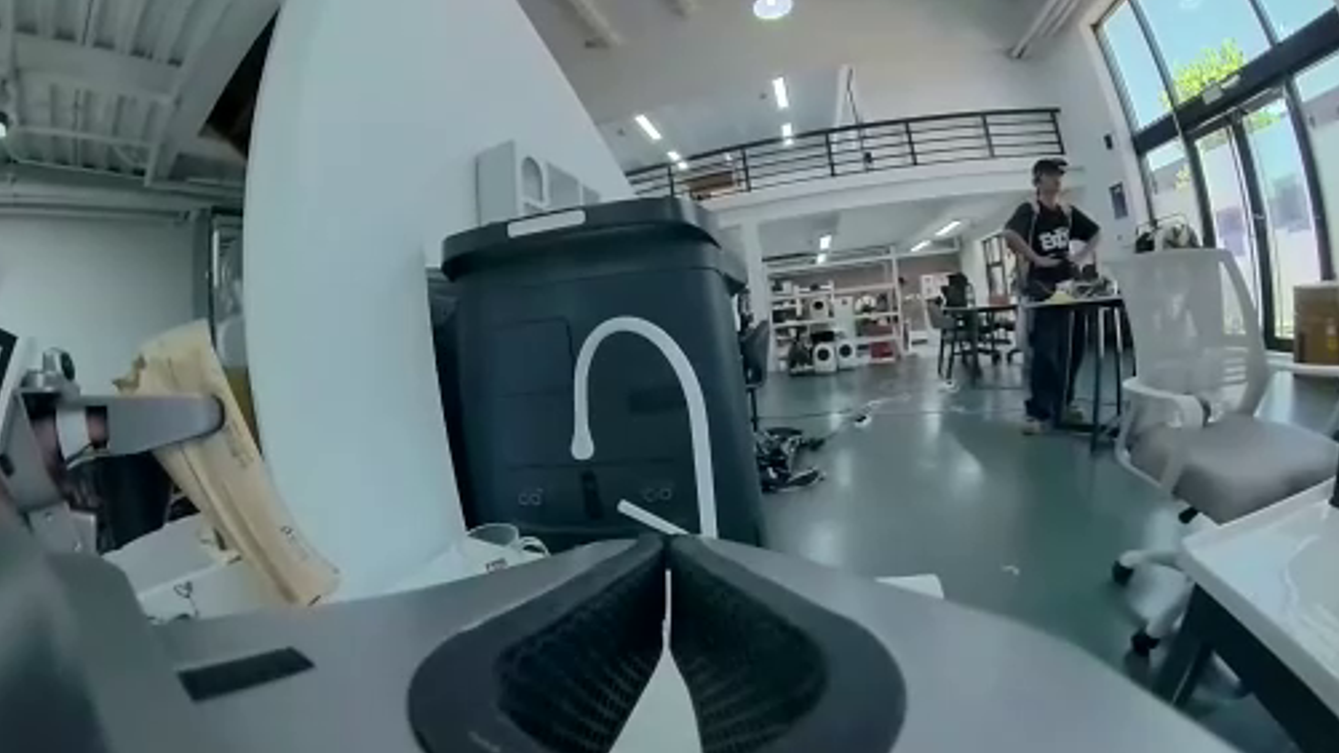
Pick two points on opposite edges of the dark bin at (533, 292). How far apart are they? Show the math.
Physical size: about 51.7 cm
Opposite edges: (461, 389), (741, 368)
Size in the image = sqrt((741 - 461)^2 + (389 - 368)^2) = 281 px
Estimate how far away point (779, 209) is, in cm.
511.6
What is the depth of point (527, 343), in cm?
66.7
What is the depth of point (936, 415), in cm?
259.7
